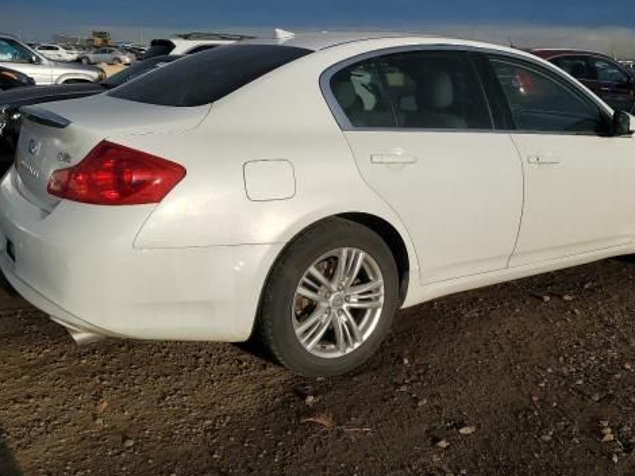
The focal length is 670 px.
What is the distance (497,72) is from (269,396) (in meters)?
2.12

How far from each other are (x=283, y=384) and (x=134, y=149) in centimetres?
124

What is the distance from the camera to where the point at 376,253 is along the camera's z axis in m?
3.08

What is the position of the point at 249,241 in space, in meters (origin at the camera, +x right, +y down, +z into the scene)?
(-0.27, 0.01, 2.70)

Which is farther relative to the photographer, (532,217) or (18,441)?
(532,217)

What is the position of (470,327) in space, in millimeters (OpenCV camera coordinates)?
(850, 497, 3704)

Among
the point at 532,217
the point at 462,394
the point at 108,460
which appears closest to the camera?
the point at 108,460

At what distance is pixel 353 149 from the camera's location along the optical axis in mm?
2981

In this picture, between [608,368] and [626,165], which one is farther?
[626,165]

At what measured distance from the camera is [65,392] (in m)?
2.99

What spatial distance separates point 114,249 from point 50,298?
0.39m

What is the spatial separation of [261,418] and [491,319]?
1.59 m

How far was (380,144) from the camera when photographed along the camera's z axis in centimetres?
306

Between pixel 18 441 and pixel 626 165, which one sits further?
pixel 626 165

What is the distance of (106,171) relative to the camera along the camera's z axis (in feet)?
8.60

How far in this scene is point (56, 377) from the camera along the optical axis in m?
3.11

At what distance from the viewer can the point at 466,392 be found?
303 cm

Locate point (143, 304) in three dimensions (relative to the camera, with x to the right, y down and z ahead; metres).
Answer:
(-0.67, 0.26, 2.65)

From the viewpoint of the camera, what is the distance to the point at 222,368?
3246 mm

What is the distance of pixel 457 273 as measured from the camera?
11.2 ft

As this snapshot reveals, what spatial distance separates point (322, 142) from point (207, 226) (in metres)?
0.65

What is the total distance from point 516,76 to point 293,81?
145 centimetres

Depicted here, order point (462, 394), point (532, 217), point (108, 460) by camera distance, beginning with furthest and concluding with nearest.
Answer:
point (532, 217) > point (462, 394) > point (108, 460)
